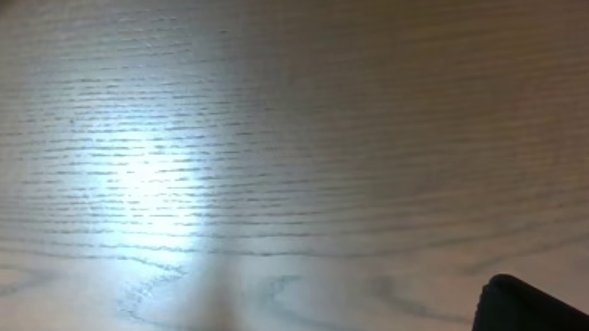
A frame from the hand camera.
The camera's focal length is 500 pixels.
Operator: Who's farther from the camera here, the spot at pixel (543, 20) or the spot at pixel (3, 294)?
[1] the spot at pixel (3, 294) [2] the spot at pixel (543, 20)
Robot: 1
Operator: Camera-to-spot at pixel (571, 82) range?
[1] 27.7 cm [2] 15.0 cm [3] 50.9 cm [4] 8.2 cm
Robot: 1
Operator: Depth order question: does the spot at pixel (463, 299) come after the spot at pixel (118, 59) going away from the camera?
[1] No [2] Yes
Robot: 2
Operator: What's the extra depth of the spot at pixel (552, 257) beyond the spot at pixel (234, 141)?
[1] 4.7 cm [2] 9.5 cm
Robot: 1
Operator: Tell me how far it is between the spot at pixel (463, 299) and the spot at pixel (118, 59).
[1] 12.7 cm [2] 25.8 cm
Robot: 2
